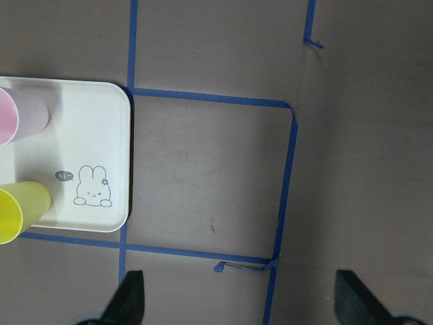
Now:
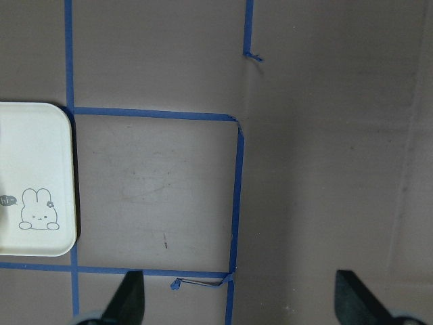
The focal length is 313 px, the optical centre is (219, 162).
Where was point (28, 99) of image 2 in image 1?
[91, 78]
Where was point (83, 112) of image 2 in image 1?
[142, 93]
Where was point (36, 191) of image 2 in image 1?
[92, 168]
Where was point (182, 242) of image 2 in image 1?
[229, 225]
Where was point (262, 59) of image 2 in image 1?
[323, 46]
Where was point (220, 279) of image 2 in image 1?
[263, 265]
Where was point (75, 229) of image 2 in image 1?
[127, 208]
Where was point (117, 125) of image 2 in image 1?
[174, 108]
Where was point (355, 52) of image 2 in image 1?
[416, 44]
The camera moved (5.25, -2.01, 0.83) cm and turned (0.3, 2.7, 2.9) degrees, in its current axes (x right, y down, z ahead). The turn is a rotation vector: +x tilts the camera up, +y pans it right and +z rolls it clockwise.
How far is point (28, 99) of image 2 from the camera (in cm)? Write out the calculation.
Same point in image 1: (91, 78)
Lens distortion: small
Without the rotation = (91, 78) rotated by (-0.3, -2.7, -2.9) degrees = (69, 85)
Disparity in x = 69 - 28 = 41 px
Pixels from centre = 69 - 219 = -150 px
Depth = (focal length × move right - pixels from centre × move ahead) / disparity = (313 × 5.25 - (-150) × 0.83) / 41 = (1643.25 - (-124.5)) / 41 = 1767.75 / 41 = 43.1 cm
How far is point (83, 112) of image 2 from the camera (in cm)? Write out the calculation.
Same point in image 1: (142, 93)
Lens distortion: small
Without the rotation = (142, 93) rotated by (-0.3, -2.7, -2.9) degrees = (123, 98)
Disparity in x = 123 - 83 = 40 px
Pixels from centre = 123 - 219 = -96 px
Depth = (focal length × move right - pixels from centre × move ahead) / disparity = (313 × 5.25 - (-96) × 0.83) / 40 = (1643.25 - (-79.68)) / 40 = 1722.93 / 40 = 43.1 cm
